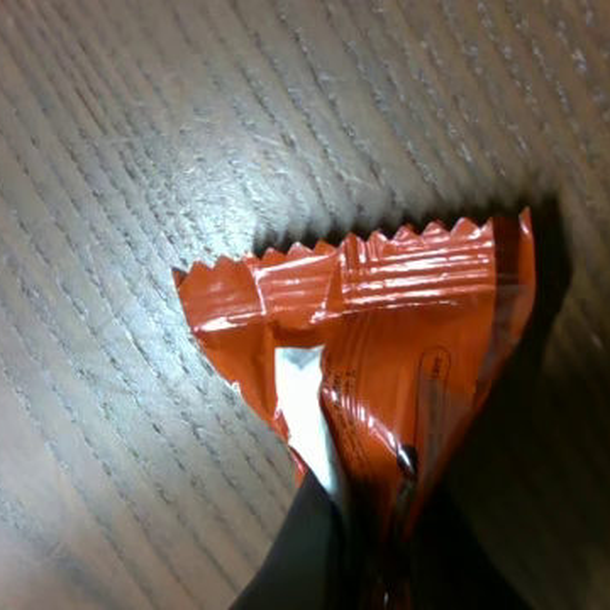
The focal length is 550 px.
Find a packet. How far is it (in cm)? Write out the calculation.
Location: (360, 331)
Endpoints: (350, 235), (404, 554)
Apparent span = √((404 - 350)² + (554 - 235)²) = 324 px
Actual span ≈ 4.3 cm
Depth = focal length × actual span / apparent span = 550 × 4.3 / 324 = 7.3 cm
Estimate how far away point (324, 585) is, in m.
0.056
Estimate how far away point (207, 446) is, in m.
0.104
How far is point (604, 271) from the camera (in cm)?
7.7
